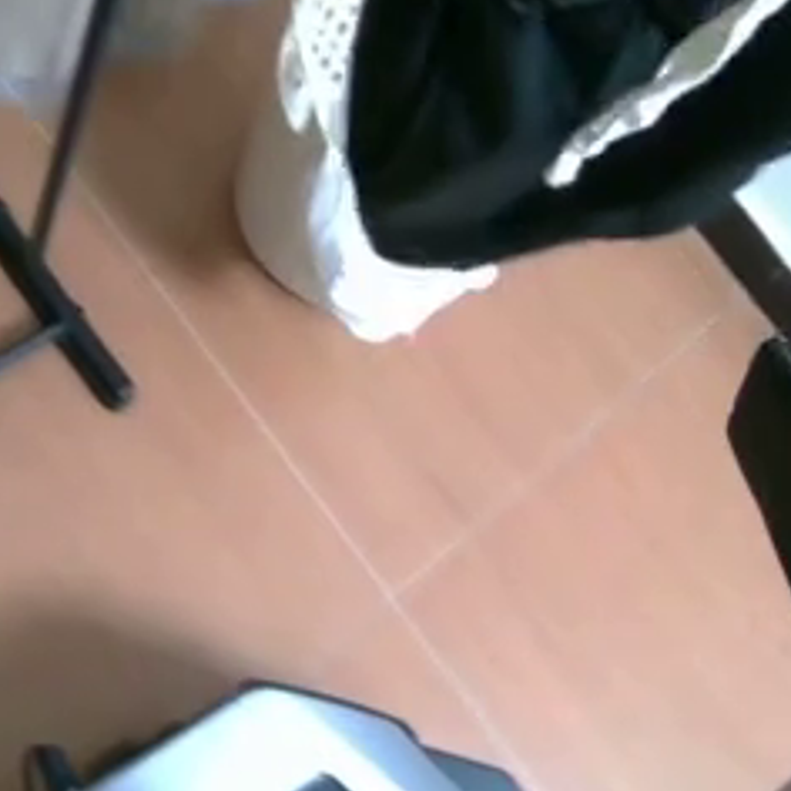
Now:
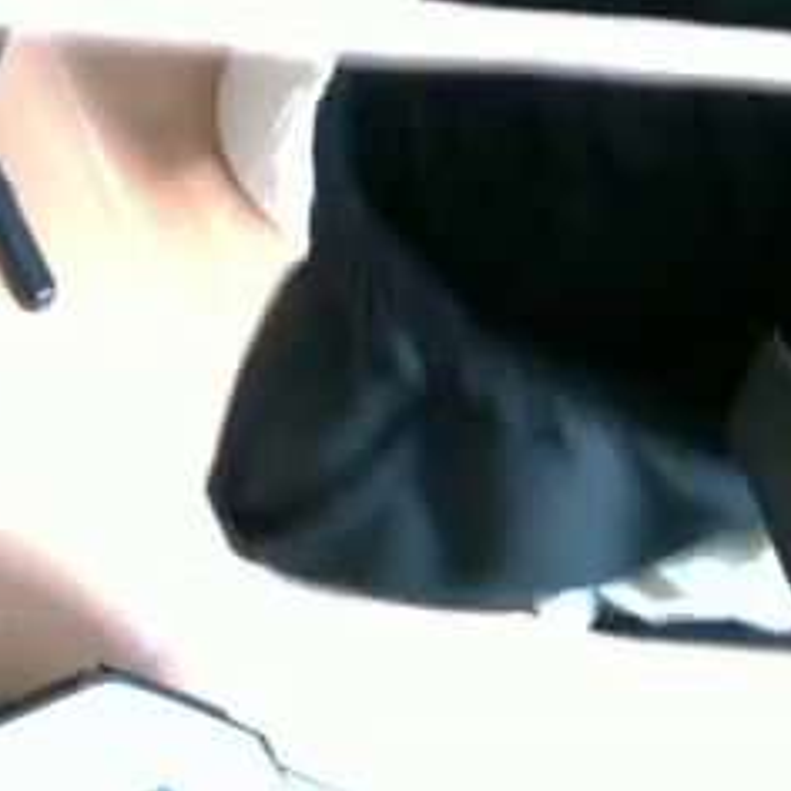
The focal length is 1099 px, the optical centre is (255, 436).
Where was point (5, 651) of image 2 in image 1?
[150, 711]
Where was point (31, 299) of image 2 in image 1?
[115, 400]
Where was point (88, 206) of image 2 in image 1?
[146, 316]
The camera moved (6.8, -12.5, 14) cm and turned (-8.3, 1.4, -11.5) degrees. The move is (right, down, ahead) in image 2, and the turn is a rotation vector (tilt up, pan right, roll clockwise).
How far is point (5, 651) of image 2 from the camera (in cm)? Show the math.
Match in image 1: (150, 711)
Lens distortion: small
Without the rotation = (150, 711) rotated by (8.3, -1.4, 11.5) degrees = (90, 520)
Disparity in y = 520 - 651 = -131 px
Pixels from centre = 520 - 436 = 84 px
Depth = (focal length · move down - pixels from centre · move ahead) / disparity = (1099 · (-12.5) - 84 · 14) / (-131) = (-13737.5 - 1176) / (-131) = -14913.5 / (-131) = 113.8 cm
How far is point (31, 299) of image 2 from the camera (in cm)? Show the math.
Match in image 1: (115, 400)
Lens distortion: small
Without the rotation = (115, 400) rotated by (8.3, -1.4, 11.5) degrees = (111, 209)
Disparity in y = 209 - 299 = -90 px
Pixels from centre = 209 - 436 = -227 px
Depth = (focal length · move down - pixels from centre · move ahead) / disparity = (1099 · (-12.5) - (-227) · 14) / (-90) = (-13737.5 - (-3178)) / (-90) = -10559.5 / (-90) = 117.3 cm
